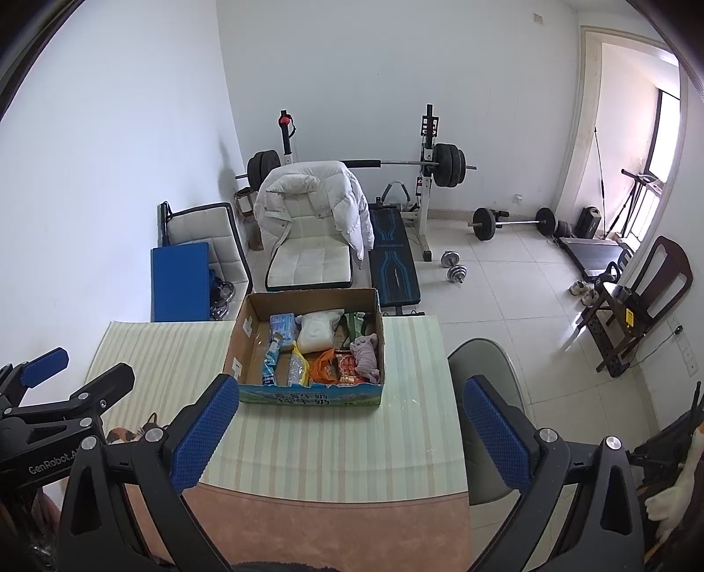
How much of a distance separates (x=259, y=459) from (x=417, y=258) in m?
1.766

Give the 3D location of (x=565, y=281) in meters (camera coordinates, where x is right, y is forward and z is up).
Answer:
(1.788, 1.726, 0.134)

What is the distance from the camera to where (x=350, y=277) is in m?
1.261

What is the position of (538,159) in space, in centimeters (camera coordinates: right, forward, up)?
(169.5, 176.5, 125.4)

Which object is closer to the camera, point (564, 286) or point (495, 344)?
point (495, 344)

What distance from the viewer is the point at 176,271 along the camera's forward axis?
3.453 feet

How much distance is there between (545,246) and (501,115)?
4.169 feet

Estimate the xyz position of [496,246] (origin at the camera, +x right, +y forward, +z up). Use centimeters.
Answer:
(124.2, 204.8, 44.2)

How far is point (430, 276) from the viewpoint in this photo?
1.828m

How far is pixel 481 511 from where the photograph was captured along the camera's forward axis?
791 millimetres

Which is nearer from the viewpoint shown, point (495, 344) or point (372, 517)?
point (372, 517)

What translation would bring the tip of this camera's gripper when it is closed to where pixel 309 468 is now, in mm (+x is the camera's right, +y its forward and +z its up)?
(-85, 338, -311)

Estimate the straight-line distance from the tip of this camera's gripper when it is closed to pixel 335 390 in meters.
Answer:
0.389

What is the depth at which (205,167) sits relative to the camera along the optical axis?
55.45 inches

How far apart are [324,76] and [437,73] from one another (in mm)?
818

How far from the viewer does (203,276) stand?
3.618 feet

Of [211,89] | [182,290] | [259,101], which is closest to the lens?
[182,290]

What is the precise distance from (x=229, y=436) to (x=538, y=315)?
1.873 meters

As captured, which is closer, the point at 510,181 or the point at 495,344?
the point at 495,344

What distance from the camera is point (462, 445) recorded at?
1.563ft

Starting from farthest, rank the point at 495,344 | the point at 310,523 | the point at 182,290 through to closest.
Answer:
the point at 182,290 → the point at 495,344 → the point at 310,523

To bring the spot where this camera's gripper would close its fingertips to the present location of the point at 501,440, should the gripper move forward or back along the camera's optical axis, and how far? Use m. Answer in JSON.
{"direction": "back", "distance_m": 0.051}

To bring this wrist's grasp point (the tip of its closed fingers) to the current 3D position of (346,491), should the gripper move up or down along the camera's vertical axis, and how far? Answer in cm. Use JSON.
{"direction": "down", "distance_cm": 34.2}

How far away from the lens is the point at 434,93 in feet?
4.925

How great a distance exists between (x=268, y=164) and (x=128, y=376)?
1792 millimetres

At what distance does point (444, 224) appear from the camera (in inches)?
89.96

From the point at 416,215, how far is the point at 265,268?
1295mm
